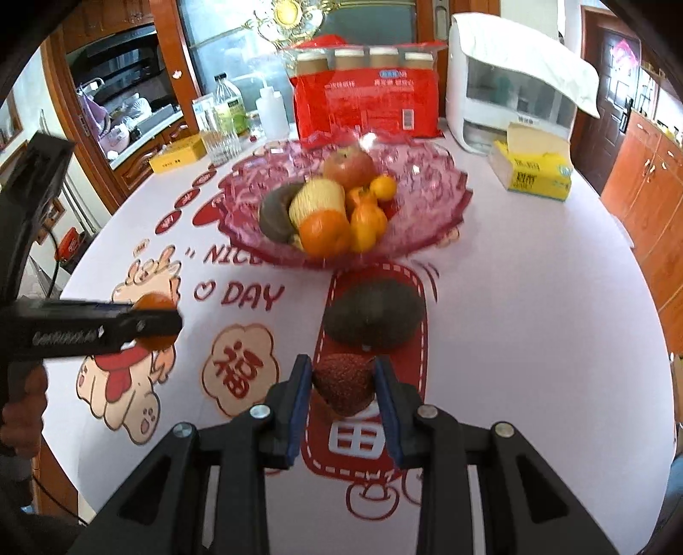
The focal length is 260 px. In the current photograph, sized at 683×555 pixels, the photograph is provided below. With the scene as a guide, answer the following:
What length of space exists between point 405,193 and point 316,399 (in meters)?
0.261

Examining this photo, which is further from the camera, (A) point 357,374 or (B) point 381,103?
(B) point 381,103

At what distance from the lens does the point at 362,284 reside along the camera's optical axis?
198 mm

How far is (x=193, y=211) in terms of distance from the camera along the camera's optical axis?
378mm

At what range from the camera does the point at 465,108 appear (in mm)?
329

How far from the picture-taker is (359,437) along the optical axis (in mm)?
178

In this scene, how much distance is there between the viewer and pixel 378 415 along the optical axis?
0.613 feet

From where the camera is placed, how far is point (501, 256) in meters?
0.262

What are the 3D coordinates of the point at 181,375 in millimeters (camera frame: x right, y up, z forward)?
(-162, -82, 217)

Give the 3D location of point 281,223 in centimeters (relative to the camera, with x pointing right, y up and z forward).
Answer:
(-6.0, 7.1, 24.9)

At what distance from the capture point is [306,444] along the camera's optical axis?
0.178 m

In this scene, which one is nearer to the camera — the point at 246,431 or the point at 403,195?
the point at 246,431

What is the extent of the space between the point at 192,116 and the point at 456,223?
2.592 ft

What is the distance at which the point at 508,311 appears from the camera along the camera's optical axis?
22.3 cm

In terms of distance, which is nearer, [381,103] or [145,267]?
[145,267]

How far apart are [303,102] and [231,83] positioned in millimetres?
263

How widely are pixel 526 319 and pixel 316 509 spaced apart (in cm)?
25.6
